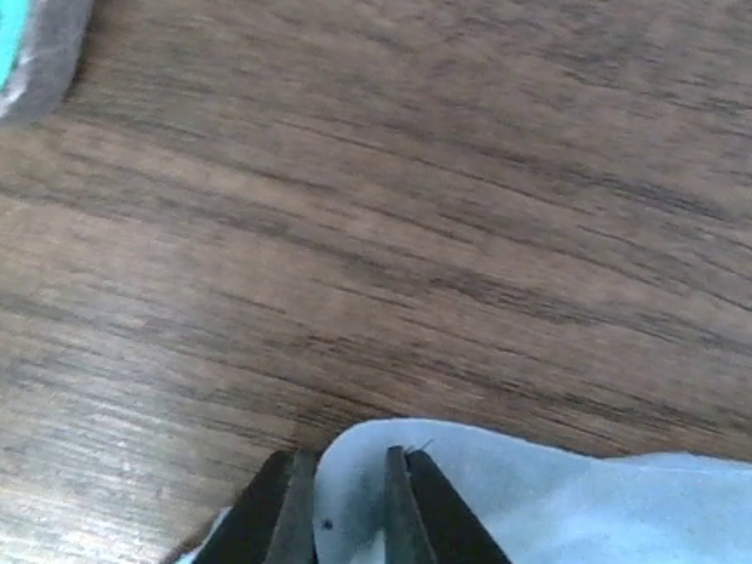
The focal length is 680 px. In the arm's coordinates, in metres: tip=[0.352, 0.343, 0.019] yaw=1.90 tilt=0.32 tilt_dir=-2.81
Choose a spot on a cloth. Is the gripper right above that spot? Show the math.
Cloth: pixel (678, 557)
Spot straight below the gripper: (347, 490)
Gap right in the picture ≈ 0.046 m
Gap up in the picture ≈ -0.010 m
Picture right, in the arm's axes = (cos(yaw), sin(yaw)) = (cos(1.90), sin(1.90)) = (-0.323, 0.946)
Picture up, in the arm's axes = (-sin(yaw), cos(yaw)) = (-0.946, -0.323)
Move = gap right × picture right + gap up × picture up = 0.046 × (-0.323, 0.946) + (-0.010) × (-0.946, -0.323) = (-0.005, 0.047) m
New position = tip + move = (0.352, 0.343) + (-0.005, 0.047) = (0.347, 0.390) m
Distance to move = √((-0.005)² + 0.047²) = 0.047 m
Lined up (within 0.02 m)? 0.047 ≥ 0.02, so no
